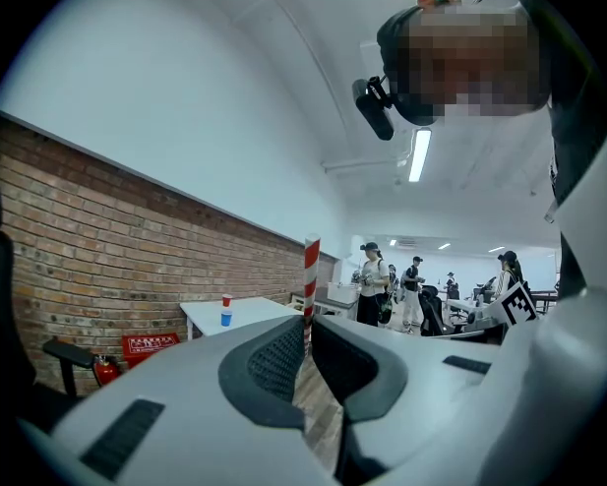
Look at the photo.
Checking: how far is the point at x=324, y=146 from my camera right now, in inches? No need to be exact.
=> about 95 inches
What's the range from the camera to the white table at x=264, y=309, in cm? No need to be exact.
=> about 118 centimeters
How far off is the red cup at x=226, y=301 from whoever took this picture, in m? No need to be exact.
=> about 1.03 meters
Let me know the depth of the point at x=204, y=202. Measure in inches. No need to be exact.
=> about 34 inches
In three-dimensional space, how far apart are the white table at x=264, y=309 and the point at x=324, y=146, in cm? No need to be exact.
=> about 273 centimeters
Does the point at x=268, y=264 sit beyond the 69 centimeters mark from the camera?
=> yes
